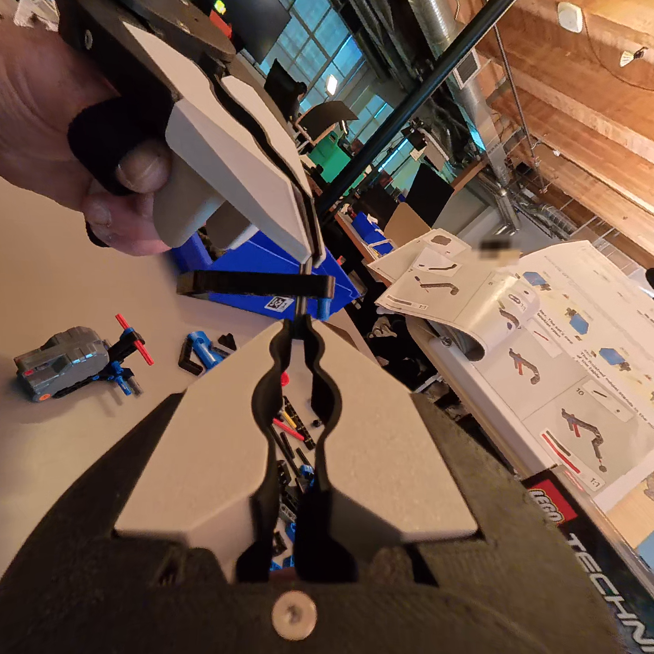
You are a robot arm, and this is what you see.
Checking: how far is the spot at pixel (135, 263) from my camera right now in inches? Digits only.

16.0

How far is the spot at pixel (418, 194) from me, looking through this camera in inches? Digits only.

88.6

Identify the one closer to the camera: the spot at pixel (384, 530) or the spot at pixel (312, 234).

spot at pixel (384, 530)

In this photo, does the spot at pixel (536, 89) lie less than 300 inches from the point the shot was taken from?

Yes

